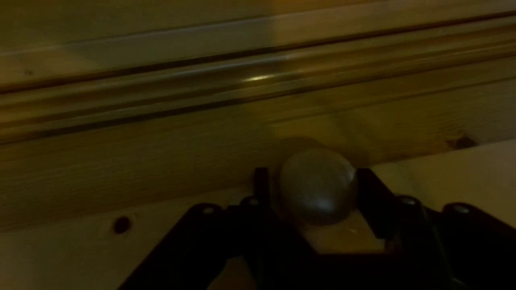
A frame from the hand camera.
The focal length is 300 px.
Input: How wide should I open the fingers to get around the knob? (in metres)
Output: approx. 0.043 metres
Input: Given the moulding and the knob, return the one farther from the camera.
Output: the moulding
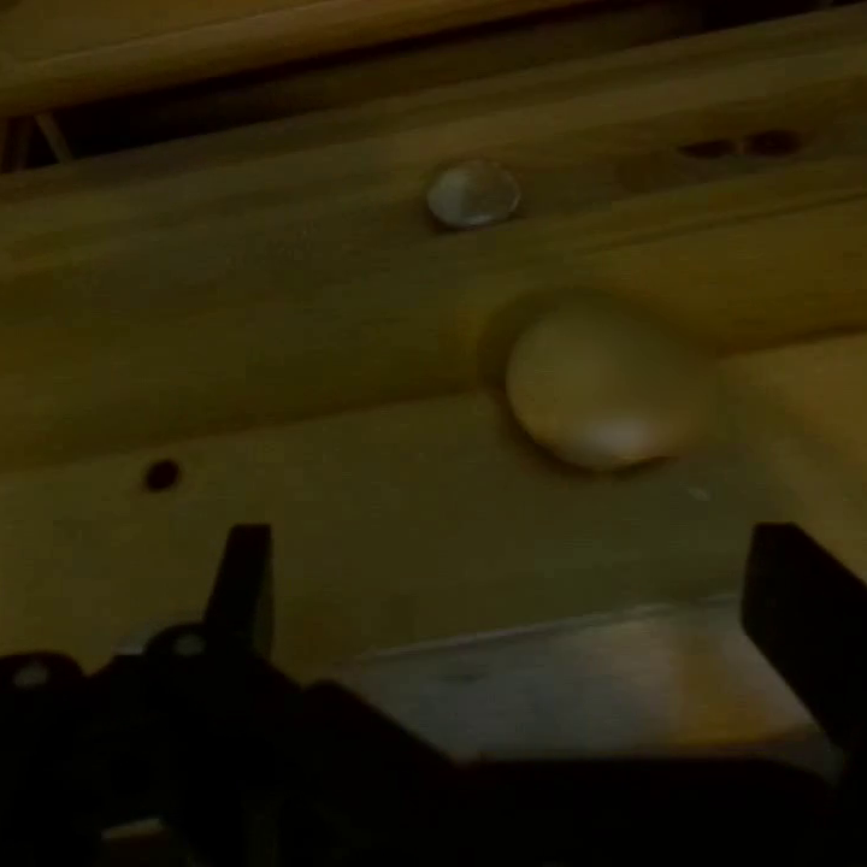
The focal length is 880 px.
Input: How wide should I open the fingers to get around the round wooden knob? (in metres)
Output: approx. 0.045 metres
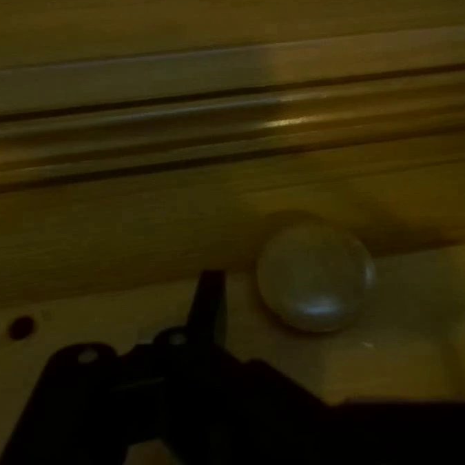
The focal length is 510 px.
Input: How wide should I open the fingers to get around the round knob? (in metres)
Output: approx. 0.043 metres
